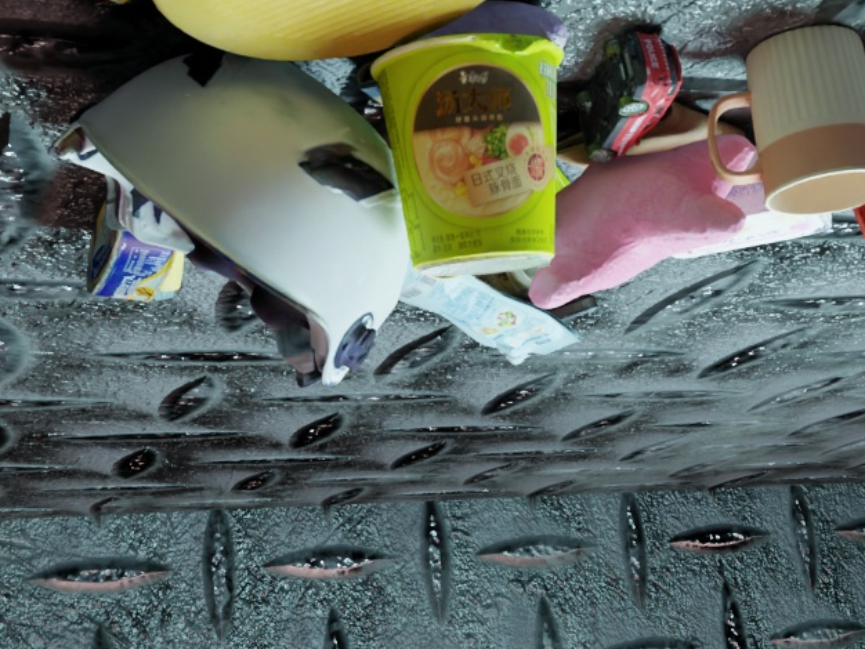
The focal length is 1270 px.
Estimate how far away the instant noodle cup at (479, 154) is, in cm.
72.1
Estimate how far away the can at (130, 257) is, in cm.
100.5
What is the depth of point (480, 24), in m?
0.73
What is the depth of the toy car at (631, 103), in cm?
85.3
